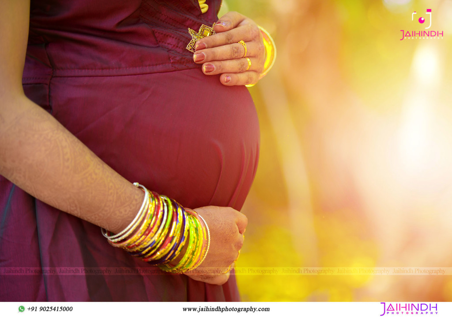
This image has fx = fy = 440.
the depth at the gold star-shaped jewelry at (x=199, y=36)? (Unit: metres) Approximately 0.543 metres.
Camera-wise, the spot at (x=197, y=122) or the spot at (x=99, y=219), which is closer? Closer: the spot at (x=99, y=219)
need distance the multicolored bangle stack at (x=164, y=234) to the gold star-shaped jewelry at (x=199, y=36)
(Unit: metres) 0.247 metres
depth from camera for the multicolored bangle stack at (x=164, y=234)
(Unit: metres) Close to 0.456 metres.
Kindly provide the distance between the spot at (x=197, y=122) and the spot at (x=99, y=219). (Unit: metres) Just about 0.153 metres.
Distance of the spot at (x=137, y=104) from the lens? (Unit: metres) That's 0.473 metres.
Depth estimate for the spot at (x=64, y=59), please. (Unit: metres) 0.458 metres or so.
